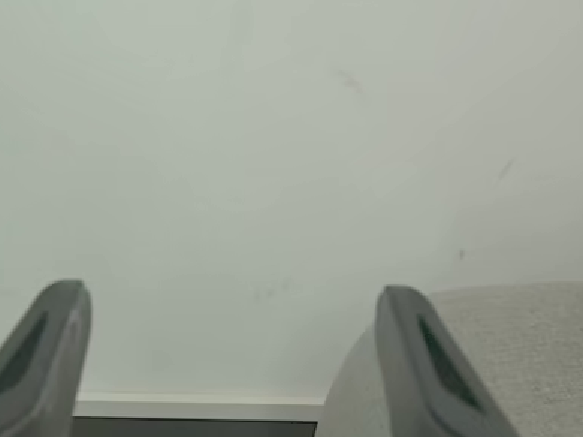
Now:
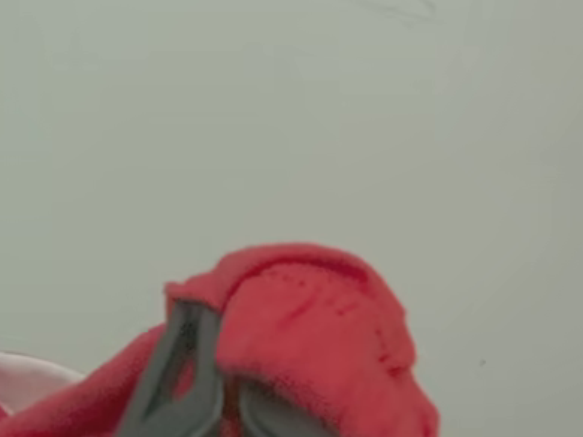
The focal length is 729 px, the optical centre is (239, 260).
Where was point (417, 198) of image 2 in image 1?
out of view
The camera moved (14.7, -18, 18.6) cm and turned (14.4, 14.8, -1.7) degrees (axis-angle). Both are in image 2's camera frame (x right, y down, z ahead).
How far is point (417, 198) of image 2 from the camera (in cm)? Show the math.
Match in image 1: out of view, so can't triangulate
Depth ≈ 55.4 cm
